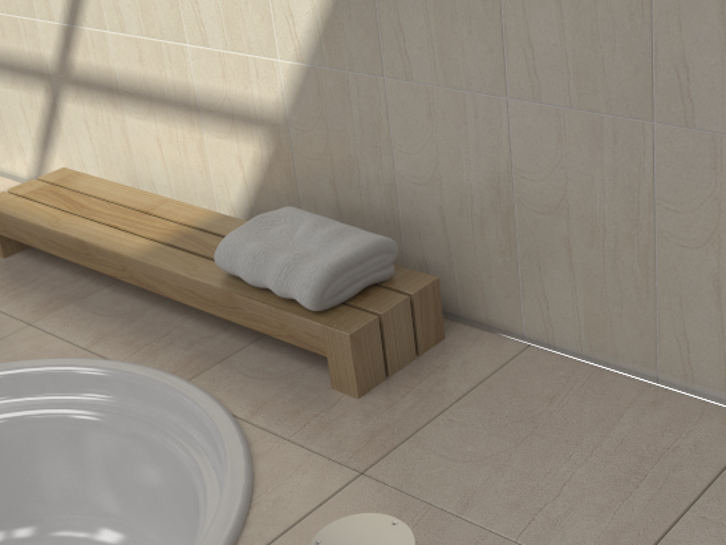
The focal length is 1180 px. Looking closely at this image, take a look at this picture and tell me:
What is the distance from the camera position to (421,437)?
2079 mm

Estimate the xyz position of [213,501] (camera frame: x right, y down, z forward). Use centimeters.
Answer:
(-26, 39, 207)

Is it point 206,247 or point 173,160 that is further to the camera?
point 173,160

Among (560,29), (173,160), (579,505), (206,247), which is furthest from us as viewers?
(173,160)

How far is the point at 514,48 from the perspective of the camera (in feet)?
6.78

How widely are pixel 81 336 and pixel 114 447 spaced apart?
0.29m

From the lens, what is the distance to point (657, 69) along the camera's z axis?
188 centimetres

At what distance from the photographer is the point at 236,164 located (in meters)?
2.76

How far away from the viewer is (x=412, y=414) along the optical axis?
2.15 metres

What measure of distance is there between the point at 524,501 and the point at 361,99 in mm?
914

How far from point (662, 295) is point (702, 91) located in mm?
398

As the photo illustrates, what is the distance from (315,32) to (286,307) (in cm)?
57

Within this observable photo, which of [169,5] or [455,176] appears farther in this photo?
[169,5]

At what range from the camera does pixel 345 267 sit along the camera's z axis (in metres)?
2.22

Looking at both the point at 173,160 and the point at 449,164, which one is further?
the point at 173,160

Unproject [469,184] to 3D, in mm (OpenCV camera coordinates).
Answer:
(207, -172, 2277)

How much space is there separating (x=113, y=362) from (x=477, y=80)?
926mm

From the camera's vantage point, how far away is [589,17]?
76.0 inches

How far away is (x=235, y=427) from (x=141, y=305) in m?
0.63

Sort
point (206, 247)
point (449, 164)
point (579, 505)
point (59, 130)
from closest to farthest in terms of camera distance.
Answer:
point (579, 505), point (449, 164), point (206, 247), point (59, 130)

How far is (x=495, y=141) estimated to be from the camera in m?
2.19

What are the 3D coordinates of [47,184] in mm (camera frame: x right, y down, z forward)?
(-799, -225, 3041)

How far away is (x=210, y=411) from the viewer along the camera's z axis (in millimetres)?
2206
